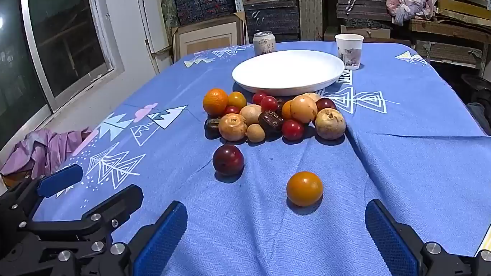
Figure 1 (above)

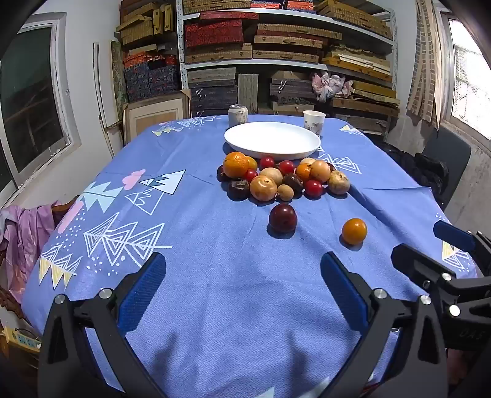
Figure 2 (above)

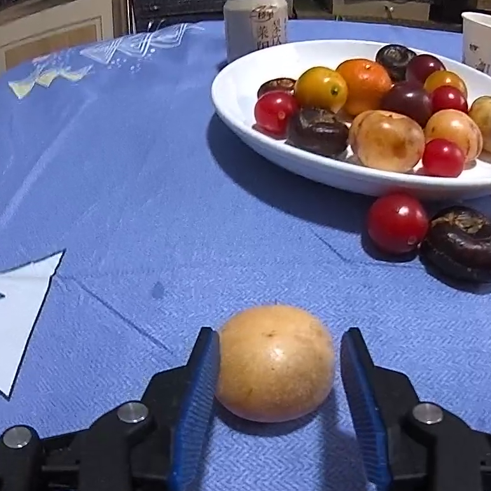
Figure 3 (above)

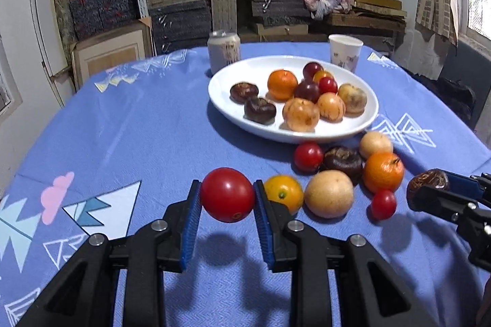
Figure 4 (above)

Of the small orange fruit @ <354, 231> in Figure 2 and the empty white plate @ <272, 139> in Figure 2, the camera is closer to the small orange fruit.
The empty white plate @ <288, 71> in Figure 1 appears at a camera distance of 53.5cm.
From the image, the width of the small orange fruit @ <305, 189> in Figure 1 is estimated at 4.0cm.
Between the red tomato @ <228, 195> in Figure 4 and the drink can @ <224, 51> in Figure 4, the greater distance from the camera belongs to the drink can.
